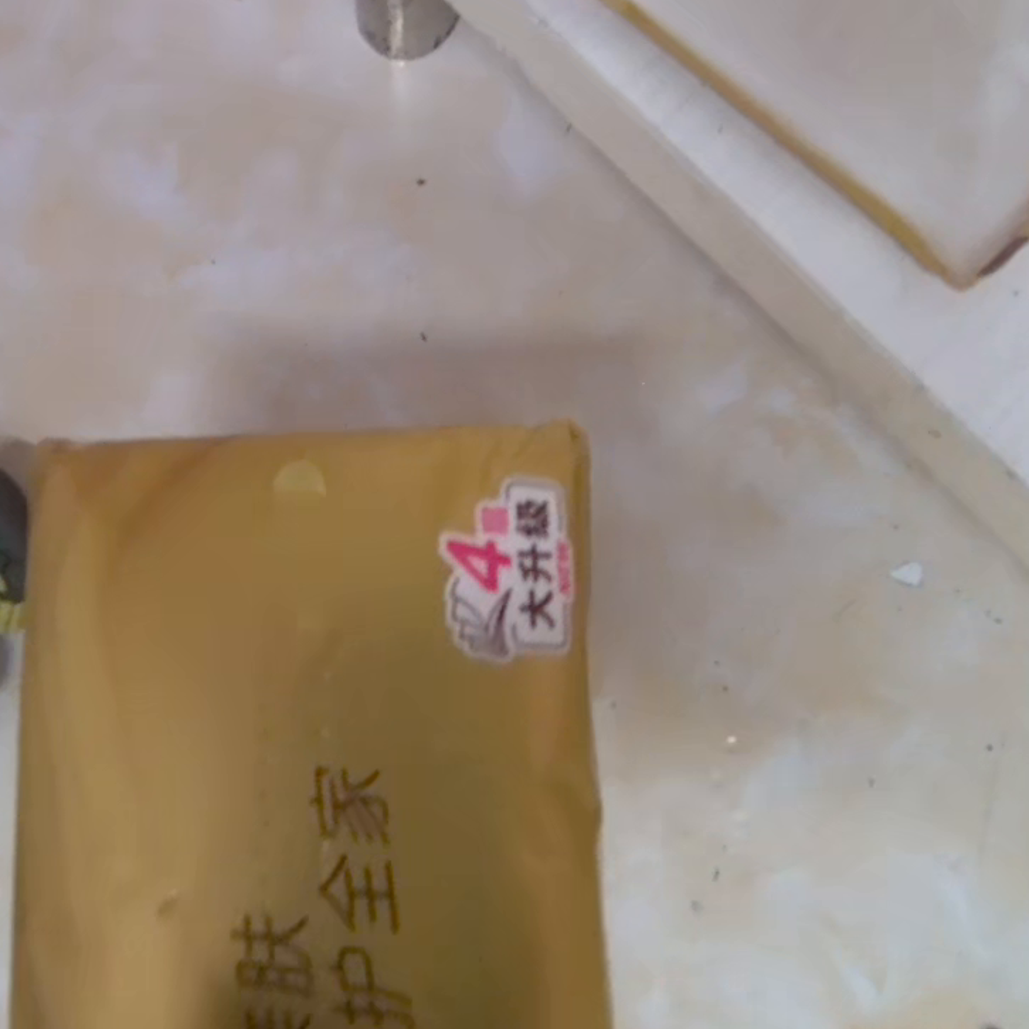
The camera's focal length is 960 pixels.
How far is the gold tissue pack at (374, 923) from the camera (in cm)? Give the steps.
Actual span ≈ 7.8 cm
Edge pixels: (16, 923), (600, 923)
Apparent span = 600 − 16 = 584 px
Depth = focal length × actual span ÷ apparent span = 960 × 7.8 ÷ 584 = 12.8 cm
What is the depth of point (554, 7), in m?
0.163
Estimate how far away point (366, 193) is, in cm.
22.5
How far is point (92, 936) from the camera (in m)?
0.122
